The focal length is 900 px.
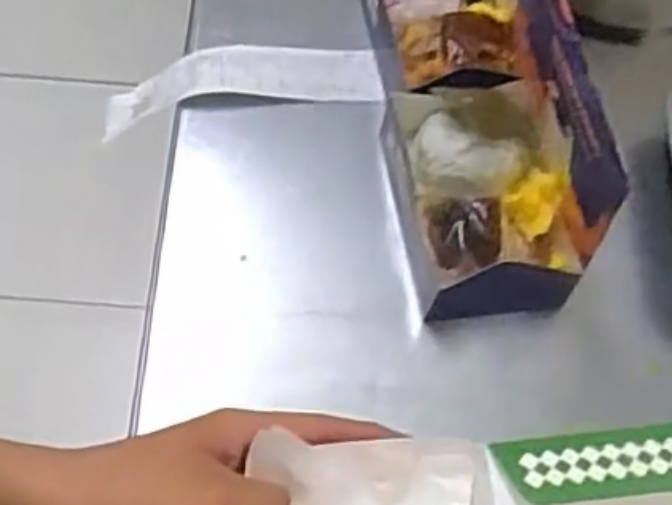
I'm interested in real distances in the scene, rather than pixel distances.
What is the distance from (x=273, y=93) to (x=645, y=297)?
13.63 inches

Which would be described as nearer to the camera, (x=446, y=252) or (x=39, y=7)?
(x=446, y=252)

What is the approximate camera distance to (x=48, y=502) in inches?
14.56

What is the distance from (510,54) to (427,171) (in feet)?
0.40

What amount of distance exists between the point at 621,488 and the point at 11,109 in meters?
1.64

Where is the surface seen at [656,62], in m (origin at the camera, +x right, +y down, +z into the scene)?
(0.283, -0.167, 0.824)

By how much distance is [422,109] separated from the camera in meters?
0.72

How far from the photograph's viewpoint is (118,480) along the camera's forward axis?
1.229 feet

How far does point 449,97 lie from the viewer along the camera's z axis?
70.9cm

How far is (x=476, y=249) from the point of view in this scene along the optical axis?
686 mm

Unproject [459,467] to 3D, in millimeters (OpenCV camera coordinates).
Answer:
(57, 101, 419)

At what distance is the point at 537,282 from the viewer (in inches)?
25.93

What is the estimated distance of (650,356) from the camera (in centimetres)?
71.5

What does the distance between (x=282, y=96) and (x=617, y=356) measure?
0.35 meters

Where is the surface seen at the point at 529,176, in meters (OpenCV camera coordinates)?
(0.145, -0.057, 0.689)

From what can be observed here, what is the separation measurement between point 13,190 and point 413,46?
3.653 ft

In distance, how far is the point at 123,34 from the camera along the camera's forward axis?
92.37 inches

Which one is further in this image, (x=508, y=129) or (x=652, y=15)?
(x=652, y=15)

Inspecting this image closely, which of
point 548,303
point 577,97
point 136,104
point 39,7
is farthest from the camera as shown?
point 39,7

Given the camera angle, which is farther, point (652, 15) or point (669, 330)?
point (652, 15)

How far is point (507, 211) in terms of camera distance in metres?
0.68

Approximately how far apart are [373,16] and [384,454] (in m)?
0.50

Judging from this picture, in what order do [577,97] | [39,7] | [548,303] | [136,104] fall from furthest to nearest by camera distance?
1. [39,7]
2. [136,104]
3. [548,303]
4. [577,97]
